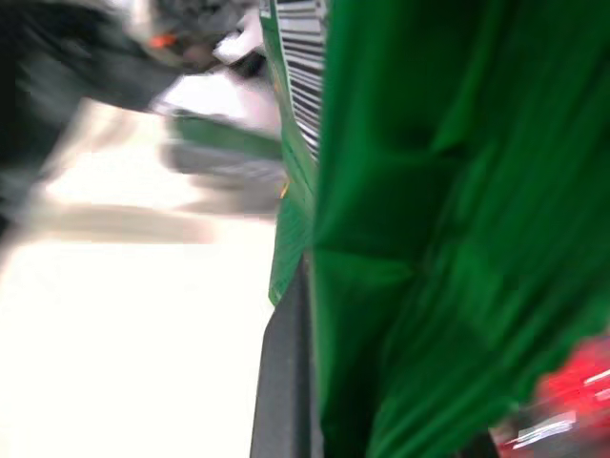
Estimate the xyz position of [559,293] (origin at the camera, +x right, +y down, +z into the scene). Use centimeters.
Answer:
(3.8, 1.0, 5.4)

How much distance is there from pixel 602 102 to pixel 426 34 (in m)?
0.024

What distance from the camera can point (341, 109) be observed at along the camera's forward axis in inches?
2.50

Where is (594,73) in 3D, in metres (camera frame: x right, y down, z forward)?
(0.037, -0.019, 0.046)

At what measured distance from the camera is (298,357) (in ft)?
0.219

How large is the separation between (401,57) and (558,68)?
0.067 feet

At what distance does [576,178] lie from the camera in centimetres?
5.1

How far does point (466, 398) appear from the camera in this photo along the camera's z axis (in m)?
0.060

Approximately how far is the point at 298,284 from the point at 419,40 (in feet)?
0.155

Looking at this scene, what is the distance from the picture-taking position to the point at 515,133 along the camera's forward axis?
53 millimetres

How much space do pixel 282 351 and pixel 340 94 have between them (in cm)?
4.8

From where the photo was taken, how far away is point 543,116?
0.051 metres

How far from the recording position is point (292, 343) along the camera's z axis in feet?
0.227

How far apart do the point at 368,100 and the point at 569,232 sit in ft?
0.116

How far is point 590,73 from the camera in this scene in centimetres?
4.7

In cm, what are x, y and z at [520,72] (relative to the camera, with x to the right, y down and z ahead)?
(3.0, -2.1, 5.1)

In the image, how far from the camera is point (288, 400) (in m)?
0.064
